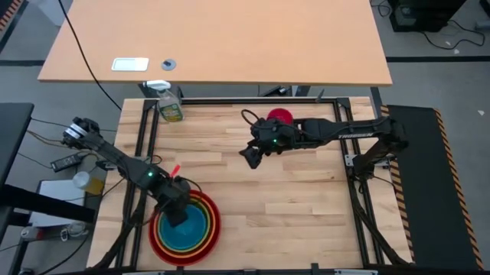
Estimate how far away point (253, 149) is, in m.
0.707
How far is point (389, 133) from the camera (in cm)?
62.4
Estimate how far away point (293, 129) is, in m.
0.650
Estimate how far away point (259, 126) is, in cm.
71.3
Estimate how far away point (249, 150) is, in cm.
70.0
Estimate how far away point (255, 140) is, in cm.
81.9
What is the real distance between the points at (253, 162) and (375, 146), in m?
0.408
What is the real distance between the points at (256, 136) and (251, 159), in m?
0.067
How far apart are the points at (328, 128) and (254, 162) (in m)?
0.222
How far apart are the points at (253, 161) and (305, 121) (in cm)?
18.2
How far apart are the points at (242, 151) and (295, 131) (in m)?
0.204
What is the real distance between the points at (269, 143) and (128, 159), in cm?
40.2
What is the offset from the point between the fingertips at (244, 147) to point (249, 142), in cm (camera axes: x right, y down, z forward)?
1.6, -1.8, 1.4
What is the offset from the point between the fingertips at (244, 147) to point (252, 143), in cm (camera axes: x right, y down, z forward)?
2.6, -1.5, 0.9
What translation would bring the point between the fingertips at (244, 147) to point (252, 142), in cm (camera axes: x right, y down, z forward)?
2.6, -1.8, 0.7
